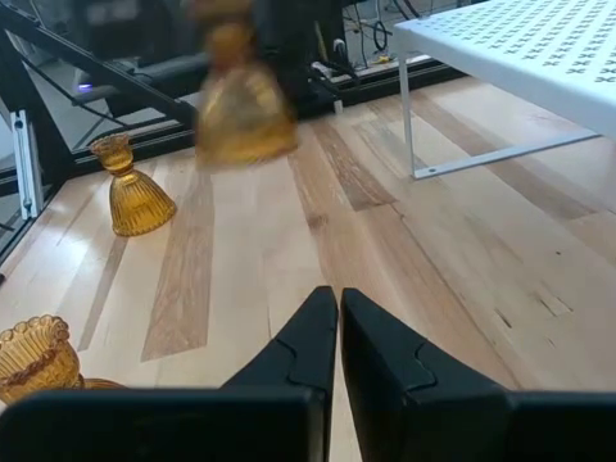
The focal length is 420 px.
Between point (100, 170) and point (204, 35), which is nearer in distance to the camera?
point (204, 35)

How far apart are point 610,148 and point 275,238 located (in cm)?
30.9

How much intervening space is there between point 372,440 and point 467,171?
35.8 centimetres

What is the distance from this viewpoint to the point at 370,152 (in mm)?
471

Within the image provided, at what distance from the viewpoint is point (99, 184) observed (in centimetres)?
55.7

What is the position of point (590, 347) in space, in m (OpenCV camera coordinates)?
(0.147, 0.061, 0.219)

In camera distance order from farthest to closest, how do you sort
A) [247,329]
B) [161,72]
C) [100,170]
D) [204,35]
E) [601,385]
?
[161,72]
[100,170]
[247,329]
[204,35]
[601,385]

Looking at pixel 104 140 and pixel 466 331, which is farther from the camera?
pixel 104 140

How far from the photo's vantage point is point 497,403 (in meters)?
0.037

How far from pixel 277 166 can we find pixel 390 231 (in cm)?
19.7

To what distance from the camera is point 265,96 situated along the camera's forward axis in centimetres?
24.4

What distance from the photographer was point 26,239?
1.511 ft

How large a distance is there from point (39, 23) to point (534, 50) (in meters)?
0.562

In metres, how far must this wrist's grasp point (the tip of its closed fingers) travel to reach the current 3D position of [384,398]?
0.043

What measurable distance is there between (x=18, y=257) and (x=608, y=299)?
51.2 cm

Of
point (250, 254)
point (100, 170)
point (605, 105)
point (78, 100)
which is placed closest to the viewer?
point (605, 105)

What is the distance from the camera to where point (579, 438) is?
1.44 inches

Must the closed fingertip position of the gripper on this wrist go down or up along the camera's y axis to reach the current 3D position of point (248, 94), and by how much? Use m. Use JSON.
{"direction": "up", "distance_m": 0.098}

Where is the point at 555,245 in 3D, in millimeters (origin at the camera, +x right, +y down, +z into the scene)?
(168, 10, 287)

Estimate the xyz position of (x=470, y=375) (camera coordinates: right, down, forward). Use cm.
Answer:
(2.4, 2.2, 6.3)

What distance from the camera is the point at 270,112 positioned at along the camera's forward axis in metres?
0.244

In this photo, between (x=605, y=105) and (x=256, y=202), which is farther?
(x=256, y=202)

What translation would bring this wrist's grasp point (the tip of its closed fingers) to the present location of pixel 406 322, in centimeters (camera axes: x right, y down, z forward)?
(5.2, 3.7, 14.7)

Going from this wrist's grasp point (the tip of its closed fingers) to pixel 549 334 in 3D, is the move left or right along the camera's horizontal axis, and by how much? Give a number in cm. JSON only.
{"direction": "right", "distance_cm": 12.4}

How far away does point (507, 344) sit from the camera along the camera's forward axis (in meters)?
0.230

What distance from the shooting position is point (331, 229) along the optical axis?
35.8cm
